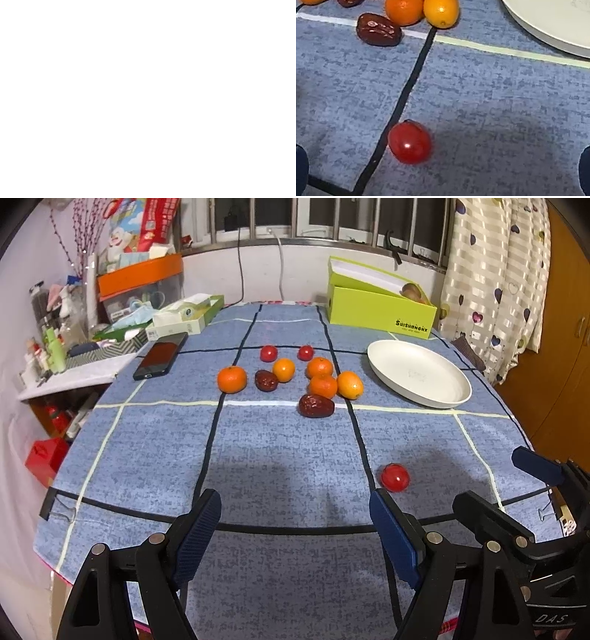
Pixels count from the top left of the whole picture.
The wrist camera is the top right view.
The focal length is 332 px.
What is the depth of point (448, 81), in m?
0.254
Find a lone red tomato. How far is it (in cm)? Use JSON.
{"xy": [409, 141], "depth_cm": 19.4}
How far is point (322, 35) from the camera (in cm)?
30.5
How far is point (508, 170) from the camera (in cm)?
19.1
